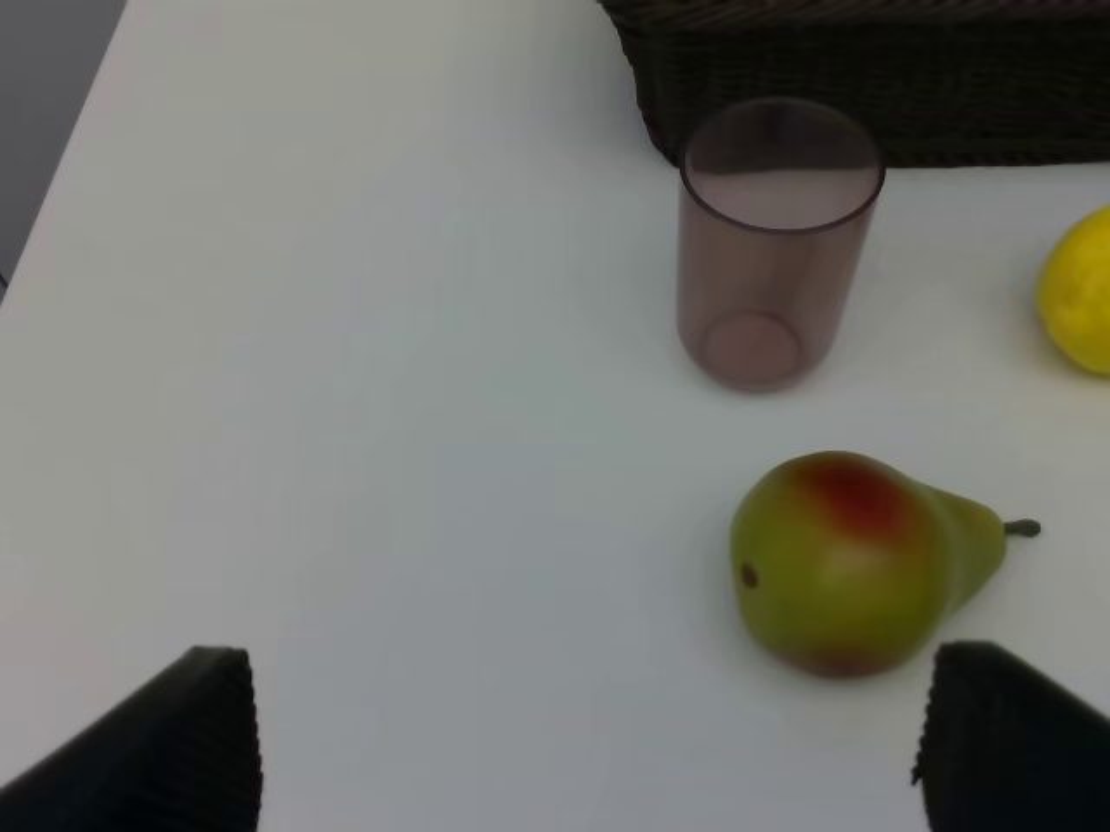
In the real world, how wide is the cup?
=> 66 mm
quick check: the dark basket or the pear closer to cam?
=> the pear
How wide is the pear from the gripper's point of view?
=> 71 mm
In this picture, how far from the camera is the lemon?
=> 398 mm
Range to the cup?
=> 349 mm
